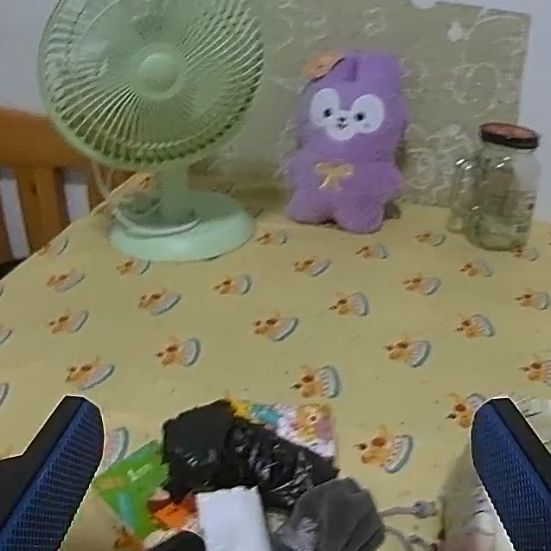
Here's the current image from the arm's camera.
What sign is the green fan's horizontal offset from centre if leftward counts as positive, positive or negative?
positive

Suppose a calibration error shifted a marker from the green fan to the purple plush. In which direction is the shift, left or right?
right

